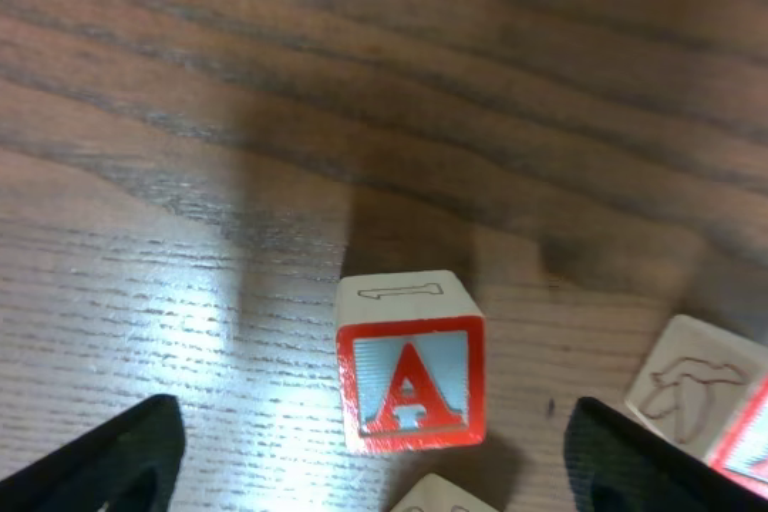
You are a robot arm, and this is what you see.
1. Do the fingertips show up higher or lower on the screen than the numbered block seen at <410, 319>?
The fingertips are lower in the picture.
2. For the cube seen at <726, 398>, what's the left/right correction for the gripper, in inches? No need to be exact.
That's 3 in to the right.
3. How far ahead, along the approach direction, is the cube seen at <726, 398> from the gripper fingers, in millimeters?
7 mm more.
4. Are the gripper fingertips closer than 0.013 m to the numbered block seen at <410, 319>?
nope
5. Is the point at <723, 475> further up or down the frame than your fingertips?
The point at <723, 475> is further down in the frame.
